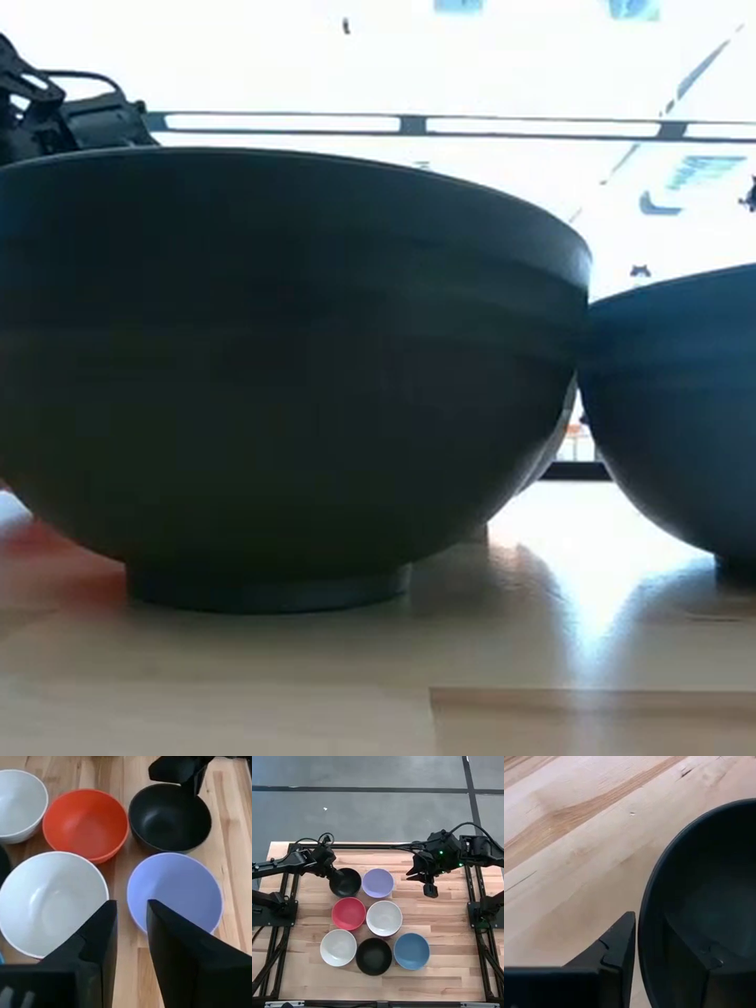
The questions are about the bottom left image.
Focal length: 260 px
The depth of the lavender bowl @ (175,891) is 45 cm.
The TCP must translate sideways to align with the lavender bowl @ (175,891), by 10 cm right.
